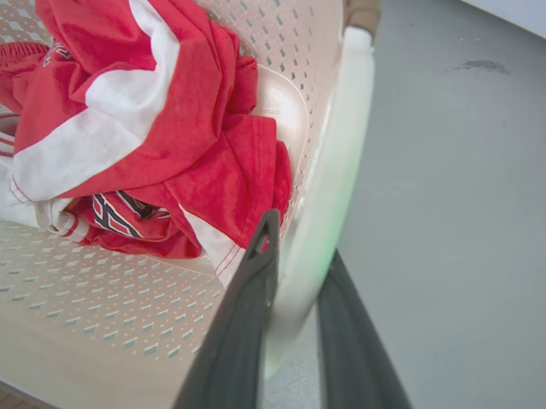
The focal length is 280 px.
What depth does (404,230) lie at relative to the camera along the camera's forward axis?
255 mm

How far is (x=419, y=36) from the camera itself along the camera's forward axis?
254mm

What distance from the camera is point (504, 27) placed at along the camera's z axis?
0.788 feet

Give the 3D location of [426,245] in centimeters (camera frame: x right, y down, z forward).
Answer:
(14.1, 3.8, 25.1)

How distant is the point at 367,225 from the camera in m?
0.26

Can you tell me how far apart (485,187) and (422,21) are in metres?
0.17

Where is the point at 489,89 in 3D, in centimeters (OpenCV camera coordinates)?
(19.9, -10.7, 24.3)

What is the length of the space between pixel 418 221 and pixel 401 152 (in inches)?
2.62

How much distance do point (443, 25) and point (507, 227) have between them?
0.20 m

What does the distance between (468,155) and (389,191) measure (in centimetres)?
7.8

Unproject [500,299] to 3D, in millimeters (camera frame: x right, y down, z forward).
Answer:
(202, 85, 236)

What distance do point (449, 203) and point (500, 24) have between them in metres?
0.18

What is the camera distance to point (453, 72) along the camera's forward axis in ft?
0.82

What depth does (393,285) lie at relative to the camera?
0.25 metres

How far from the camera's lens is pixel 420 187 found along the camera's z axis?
253 millimetres

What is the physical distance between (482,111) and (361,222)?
0.496 feet

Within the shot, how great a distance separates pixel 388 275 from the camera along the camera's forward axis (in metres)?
0.25

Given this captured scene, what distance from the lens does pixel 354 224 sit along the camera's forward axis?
0.26 metres
